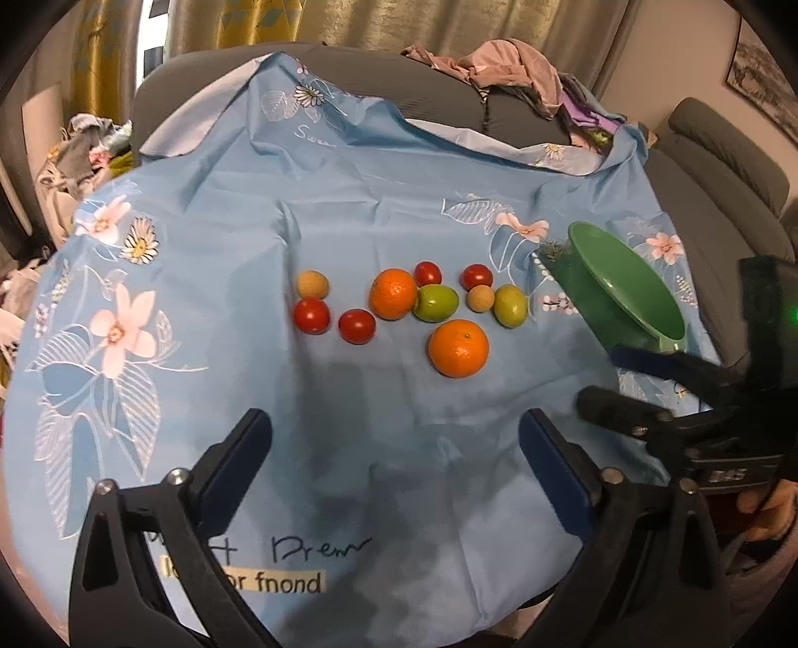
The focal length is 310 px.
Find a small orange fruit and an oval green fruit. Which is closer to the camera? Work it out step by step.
Small orange fruit: pixel (458, 347), depth ≈ 21.7 cm
Oval green fruit: pixel (436, 302), depth ≈ 25.7 cm
Depths: 21.7 < 25.7
Closer: small orange fruit
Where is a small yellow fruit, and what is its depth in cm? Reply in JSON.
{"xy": [311, 284], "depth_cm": 24.3}
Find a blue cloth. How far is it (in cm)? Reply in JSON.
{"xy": [405, 518], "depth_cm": 14.3}
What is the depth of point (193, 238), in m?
0.24
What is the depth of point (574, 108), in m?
0.55
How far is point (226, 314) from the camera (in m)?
0.22
